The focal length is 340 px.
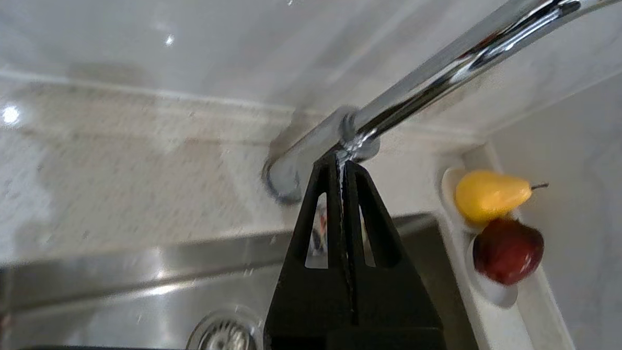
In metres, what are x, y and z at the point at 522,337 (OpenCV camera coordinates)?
(0.318, 0.244, 0.507)

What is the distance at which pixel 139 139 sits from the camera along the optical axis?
0.285m

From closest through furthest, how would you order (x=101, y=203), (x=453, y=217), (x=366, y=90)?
(x=101, y=203), (x=366, y=90), (x=453, y=217)

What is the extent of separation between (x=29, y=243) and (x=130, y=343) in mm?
247

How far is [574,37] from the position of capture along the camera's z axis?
1.184 ft

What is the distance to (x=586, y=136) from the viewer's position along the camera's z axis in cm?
48.2

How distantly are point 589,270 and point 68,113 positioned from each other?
636 millimetres

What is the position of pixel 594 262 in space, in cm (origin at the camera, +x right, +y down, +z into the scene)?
(39.1, 12.1, 47.0)

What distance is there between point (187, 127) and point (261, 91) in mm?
75

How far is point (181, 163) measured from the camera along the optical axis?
299 millimetres

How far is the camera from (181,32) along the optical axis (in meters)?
0.234

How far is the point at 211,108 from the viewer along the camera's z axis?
12.11 inches

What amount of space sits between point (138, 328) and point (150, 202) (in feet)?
0.778

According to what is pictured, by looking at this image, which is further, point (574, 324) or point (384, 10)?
point (574, 324)

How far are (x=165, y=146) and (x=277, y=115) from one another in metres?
0.112

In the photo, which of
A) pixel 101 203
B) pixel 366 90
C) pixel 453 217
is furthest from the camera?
pixel 453 217

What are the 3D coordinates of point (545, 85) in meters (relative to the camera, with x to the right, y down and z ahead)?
(0.309, -0.118, 0.453)

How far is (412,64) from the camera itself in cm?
33.8

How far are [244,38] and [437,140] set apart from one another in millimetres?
377

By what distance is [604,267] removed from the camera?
1.517 feet

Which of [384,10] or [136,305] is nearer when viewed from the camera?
[384,10]

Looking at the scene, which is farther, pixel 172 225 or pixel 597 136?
pixel 597 136

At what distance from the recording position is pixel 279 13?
24.2 centimetres
